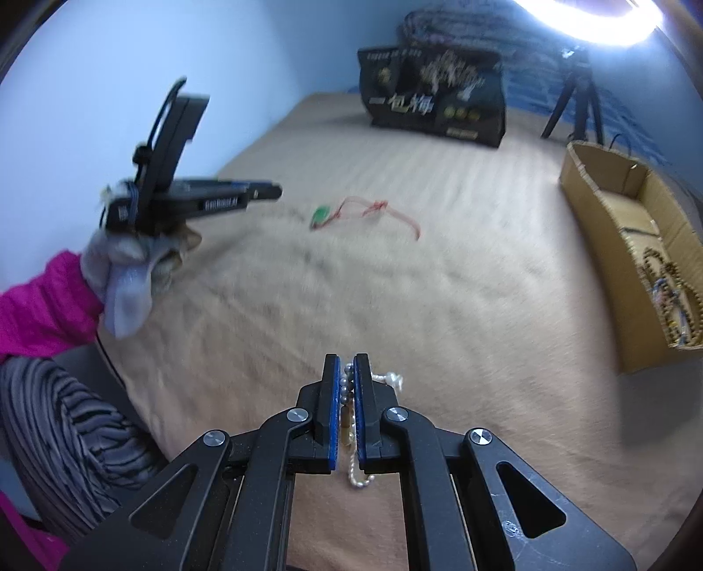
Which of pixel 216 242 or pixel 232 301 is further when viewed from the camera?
pixel 216 242

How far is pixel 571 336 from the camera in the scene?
15.7cm

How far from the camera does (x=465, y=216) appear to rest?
24.9 cm

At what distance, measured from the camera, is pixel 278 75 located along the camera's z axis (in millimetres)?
474

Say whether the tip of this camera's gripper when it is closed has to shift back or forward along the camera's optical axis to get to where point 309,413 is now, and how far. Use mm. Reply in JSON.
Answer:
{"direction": "back", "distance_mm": 50}

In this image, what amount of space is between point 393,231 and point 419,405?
0.545 feet

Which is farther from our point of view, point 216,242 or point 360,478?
point 216,242

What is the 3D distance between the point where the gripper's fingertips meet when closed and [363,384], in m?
0.034

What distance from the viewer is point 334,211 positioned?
0.985 feet

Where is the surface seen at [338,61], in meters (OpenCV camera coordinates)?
(-0.024, -0.685, 0.585)

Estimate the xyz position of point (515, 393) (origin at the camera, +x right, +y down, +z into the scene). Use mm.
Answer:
(119, 71, 153)

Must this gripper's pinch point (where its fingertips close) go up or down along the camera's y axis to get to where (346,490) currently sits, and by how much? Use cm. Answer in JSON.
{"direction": "down", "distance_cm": 9.9}

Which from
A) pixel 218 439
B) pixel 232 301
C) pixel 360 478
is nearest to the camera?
pixel 218 439

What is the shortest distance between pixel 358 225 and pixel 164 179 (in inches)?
7.56

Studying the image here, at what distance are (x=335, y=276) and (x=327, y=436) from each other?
0.612ft

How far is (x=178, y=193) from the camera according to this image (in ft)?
0.528

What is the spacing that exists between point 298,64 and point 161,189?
0.606 metres

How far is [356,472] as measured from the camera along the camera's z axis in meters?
0.155

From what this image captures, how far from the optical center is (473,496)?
0.049 m

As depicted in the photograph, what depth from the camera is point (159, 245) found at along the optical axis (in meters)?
0.187

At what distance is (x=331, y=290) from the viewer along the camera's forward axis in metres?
0.242

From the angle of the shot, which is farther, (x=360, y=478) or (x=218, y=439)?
(x=360, y=478)

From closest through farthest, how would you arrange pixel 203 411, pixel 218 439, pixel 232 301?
pixel 218 439
pixel 203 411
pixel 232 301

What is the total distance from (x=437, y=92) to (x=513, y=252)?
271 mm

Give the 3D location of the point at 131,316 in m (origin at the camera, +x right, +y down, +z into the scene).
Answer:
(-0.200, 0.022, 0.193)

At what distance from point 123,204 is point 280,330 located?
17.0 centimetres

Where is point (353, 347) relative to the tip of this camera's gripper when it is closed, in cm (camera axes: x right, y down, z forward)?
(0.5, 0.6, 7.8)
